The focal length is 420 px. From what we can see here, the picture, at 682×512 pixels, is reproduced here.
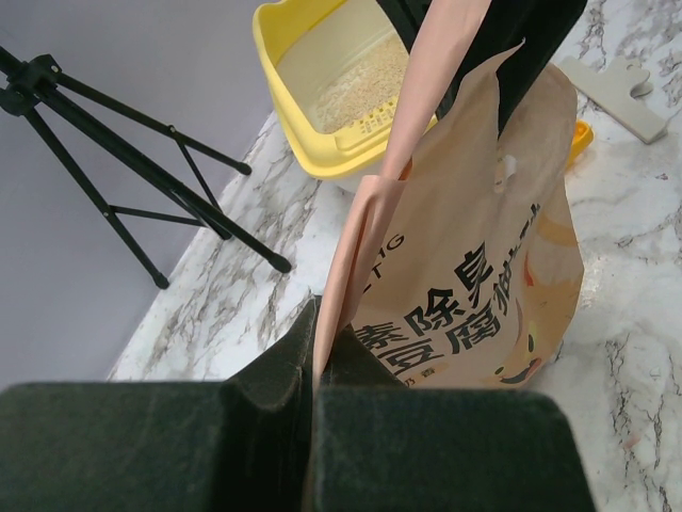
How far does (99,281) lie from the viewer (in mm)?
590

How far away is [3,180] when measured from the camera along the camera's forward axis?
1.614 ft

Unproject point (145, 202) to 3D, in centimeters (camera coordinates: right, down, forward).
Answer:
(-29.2, -8.7, 61.1)

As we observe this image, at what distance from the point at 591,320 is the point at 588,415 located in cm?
7.2

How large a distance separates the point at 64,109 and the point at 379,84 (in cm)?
40.4

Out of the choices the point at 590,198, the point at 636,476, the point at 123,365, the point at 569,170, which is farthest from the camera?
the point at 123,365

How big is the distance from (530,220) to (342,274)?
6.20 inches

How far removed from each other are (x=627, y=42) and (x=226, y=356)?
1.858 feet

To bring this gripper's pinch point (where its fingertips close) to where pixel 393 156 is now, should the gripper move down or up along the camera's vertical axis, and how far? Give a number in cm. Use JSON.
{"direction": "up", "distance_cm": 4.3}

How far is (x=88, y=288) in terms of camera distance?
1.905ft

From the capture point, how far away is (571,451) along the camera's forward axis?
3.2 cm

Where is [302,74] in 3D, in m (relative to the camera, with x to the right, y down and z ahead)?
(-0.068, -0.303, 0.673)

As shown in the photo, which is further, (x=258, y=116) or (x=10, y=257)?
(x=258, y=116)

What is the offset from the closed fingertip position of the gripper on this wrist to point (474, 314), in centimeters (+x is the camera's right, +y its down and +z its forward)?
(6.5, 0.5, 3.8)

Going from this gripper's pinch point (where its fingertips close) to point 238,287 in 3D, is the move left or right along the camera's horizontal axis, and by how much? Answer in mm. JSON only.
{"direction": "left", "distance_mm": 135}

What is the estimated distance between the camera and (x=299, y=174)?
24.23 inches

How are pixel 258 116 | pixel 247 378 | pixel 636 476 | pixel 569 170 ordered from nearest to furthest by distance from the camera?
pixel 247 378 < pixel 636 476 < pixel 569 170 < pixel 258 116

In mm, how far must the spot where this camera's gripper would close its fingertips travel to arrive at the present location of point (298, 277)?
364

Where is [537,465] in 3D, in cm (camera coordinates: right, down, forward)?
(1.4, 1.5, 3.0)

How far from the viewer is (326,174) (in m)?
0.447

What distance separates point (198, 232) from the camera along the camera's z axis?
0.680m

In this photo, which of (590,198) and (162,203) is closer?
(590,198)

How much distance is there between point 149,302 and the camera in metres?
0.647

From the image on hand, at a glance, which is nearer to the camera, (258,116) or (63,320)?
(63,320)

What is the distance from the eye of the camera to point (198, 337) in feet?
1.804

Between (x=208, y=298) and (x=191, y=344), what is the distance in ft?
0.219

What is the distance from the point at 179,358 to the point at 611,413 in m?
0.480
